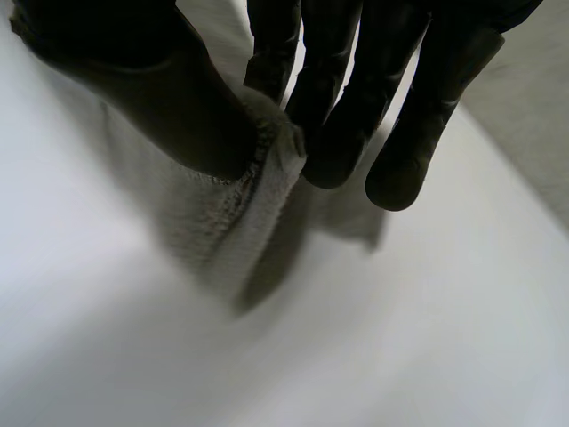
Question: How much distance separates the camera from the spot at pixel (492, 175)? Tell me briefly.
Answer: Looks like 0.516 m.

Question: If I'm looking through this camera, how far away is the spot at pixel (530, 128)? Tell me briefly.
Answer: Around 0.525 m.

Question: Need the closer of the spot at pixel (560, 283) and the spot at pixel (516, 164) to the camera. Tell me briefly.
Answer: the spot at pixel (560, 283)

